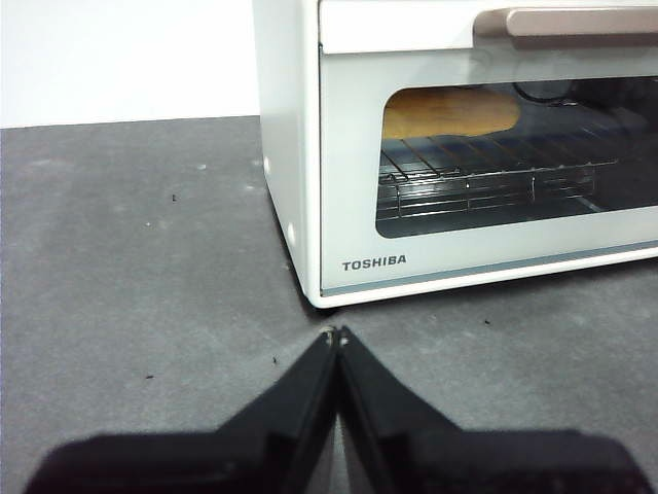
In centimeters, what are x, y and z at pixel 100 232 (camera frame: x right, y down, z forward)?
(-20.6, -1.4, 40.8)

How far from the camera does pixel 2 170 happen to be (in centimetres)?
51.5

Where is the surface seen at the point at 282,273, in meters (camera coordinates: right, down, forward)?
(-0.043, 0.020, 0.363)

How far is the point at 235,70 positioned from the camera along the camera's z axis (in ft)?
2.157

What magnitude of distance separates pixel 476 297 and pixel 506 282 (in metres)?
0.033

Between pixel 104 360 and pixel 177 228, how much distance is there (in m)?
0.158

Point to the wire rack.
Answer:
(483,169)

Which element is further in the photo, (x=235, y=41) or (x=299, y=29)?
(x=235, y=41)

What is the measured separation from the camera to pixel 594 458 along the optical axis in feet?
0.172

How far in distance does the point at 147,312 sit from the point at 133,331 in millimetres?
20

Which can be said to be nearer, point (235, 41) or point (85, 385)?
point (85, 385)

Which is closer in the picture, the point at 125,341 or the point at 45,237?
the point at 125,341

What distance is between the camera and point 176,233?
0.411 m

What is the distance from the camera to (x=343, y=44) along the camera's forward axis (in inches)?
8.23

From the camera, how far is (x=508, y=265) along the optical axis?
1.031 ft

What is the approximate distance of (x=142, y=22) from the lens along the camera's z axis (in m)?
0.603

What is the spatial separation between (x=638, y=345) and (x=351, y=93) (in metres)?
0.246

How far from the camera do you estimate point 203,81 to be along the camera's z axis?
0.657 m
